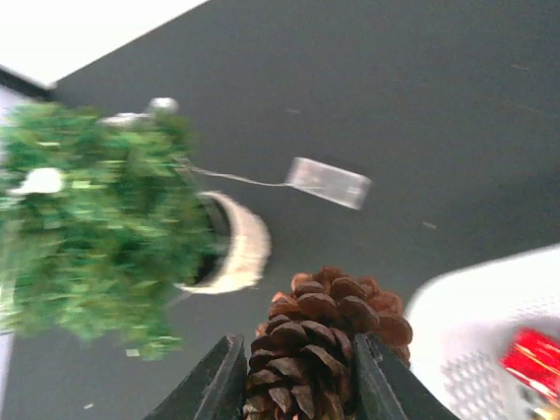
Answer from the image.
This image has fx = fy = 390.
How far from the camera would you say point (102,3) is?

Point (102,3) sits about 609 millimetres away.

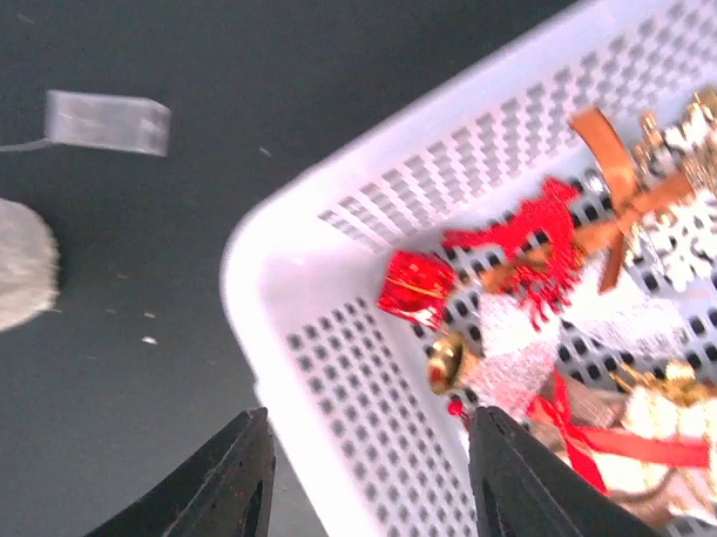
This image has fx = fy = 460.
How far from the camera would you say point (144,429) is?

Point (144,429) sits about 323 millimetres away.

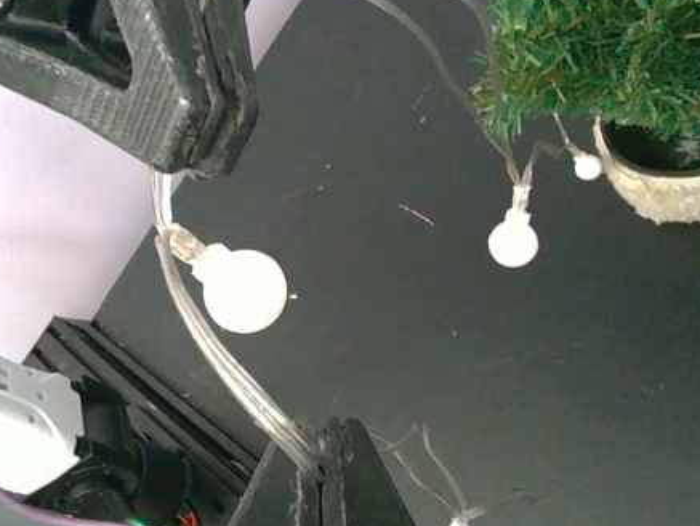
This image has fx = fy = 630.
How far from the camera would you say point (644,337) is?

Point (644,337) sits about 408 millimetres away.

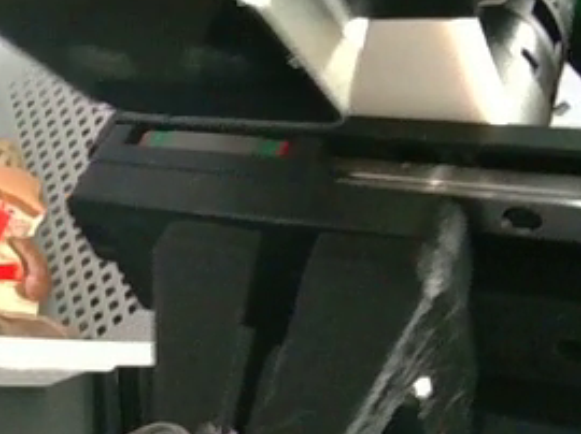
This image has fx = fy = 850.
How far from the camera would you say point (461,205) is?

Point (461,205) sits about 138 millimetres away.

